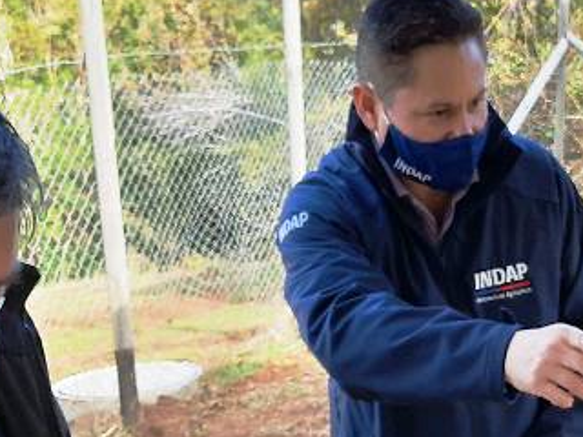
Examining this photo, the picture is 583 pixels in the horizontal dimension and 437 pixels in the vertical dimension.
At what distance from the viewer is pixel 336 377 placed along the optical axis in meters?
1.49

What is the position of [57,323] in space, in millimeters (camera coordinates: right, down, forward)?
(-1038, 481, 5010)

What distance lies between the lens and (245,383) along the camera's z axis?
5.30 metres

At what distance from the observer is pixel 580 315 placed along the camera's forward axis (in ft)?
5.73

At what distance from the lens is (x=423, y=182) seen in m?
1.69

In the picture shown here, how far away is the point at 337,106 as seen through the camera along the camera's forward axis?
19.2 feet

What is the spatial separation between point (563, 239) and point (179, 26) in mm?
5461

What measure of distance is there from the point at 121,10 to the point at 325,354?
5430 mm

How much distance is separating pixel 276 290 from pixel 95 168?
1.62 meters

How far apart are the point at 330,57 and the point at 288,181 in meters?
1.91

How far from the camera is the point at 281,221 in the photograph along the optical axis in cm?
172

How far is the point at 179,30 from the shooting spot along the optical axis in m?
6.94

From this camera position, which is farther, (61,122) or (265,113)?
(265,113)

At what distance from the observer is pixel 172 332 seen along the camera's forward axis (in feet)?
18.4

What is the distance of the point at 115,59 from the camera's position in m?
5.44

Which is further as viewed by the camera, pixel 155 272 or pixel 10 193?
pixel 155 272

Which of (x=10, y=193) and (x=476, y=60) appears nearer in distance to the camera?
(x=10, y=193)

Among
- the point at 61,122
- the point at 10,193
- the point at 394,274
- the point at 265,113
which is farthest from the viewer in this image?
the point at 265,113

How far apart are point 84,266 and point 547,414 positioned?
11.3 feet

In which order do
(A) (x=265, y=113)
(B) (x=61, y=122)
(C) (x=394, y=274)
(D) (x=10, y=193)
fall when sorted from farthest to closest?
(A) (x=265, y=113) > (B) (x=61, y=122) > (C) (x=394, y=274) > (D) (x=10, y=193)

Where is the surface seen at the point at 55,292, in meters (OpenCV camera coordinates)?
(-1.03, 0.34, 4.97)

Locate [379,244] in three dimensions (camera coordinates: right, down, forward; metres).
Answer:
(0.14, 0.04, 1.64)

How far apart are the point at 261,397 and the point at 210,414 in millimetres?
288
